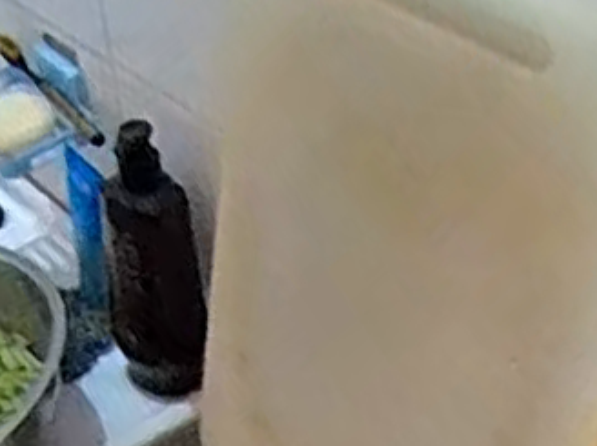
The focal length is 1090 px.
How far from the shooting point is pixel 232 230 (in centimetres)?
64.3

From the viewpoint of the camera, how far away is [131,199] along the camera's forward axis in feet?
2.575

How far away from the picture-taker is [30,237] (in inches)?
40.94

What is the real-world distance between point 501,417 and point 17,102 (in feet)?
1.693

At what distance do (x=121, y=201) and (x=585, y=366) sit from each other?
1.351 feet

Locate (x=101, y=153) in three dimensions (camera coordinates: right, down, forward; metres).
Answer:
(-0.145, -0.050, 0.809)

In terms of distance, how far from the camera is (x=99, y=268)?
0.836 meters

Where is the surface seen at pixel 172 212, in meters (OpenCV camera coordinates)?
(-0.090, -0.007, 0.784)

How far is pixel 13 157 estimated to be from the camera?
0.836 m

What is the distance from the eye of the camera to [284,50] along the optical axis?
578 mm

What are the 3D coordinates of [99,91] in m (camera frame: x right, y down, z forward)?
(-0.154, -0.101, 0.859)

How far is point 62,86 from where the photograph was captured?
0.870 m

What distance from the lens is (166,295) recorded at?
2.698ft

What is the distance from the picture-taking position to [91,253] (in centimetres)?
83.5
